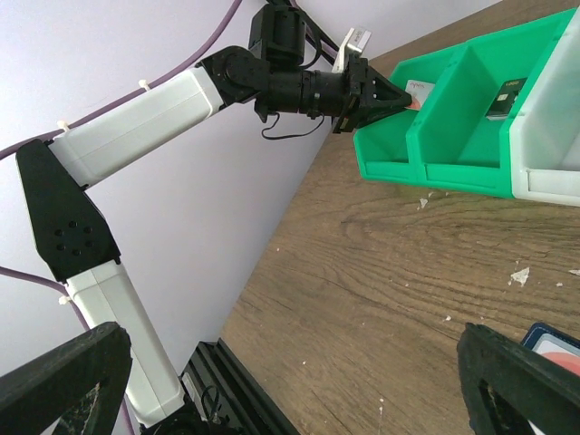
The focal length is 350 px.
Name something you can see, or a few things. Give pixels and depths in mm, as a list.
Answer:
- holder [553, 337]: 270 mm

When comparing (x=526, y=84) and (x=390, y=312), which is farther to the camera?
(x=390, y=312)

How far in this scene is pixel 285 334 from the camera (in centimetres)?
54.6

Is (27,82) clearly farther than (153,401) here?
Yes

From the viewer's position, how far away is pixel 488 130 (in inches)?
17.03

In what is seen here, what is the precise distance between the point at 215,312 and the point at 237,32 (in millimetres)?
603

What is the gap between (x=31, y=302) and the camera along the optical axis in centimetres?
60.6

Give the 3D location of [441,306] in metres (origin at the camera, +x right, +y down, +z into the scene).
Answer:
(0.161, 0.094, 0.368)

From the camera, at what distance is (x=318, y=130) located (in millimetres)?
859

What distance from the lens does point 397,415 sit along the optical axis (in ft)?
1.132

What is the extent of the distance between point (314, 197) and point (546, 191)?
42.8 cm

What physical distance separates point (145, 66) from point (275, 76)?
36.0 centimetres

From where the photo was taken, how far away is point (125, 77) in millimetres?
653

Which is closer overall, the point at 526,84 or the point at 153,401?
the point at 526,84

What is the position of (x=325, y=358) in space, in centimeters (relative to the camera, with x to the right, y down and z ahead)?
(4.9, 18.3, 45.7)

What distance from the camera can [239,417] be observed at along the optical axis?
1.691 ft

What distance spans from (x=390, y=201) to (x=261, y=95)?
9.33 inches

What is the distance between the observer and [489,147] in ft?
1.377
